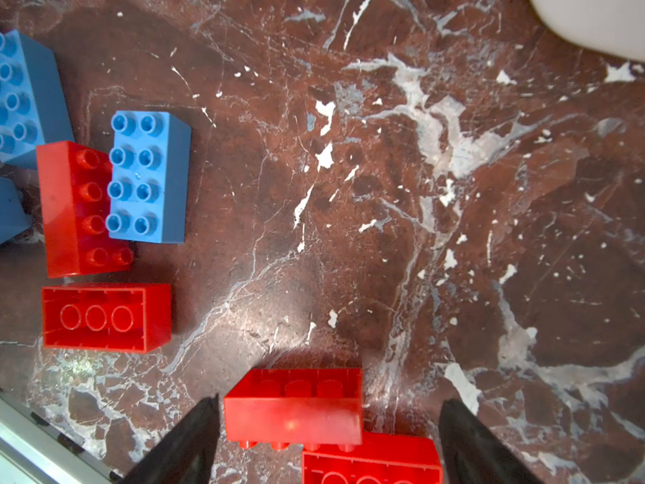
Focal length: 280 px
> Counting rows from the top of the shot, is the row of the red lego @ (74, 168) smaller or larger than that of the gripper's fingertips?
smaller
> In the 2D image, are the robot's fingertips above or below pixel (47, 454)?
above
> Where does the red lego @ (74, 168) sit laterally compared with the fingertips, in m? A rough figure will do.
left 0.13 metres
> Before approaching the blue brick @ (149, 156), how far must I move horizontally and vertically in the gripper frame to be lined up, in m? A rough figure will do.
left 0.09 metres and up 0.06 metres
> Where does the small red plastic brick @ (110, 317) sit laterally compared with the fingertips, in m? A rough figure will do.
left 0.12 metres
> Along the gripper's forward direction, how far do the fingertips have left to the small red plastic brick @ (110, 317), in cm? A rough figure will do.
6 centimetres
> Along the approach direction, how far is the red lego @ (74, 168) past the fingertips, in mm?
86 millimetres
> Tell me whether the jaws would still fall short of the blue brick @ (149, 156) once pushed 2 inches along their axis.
yes
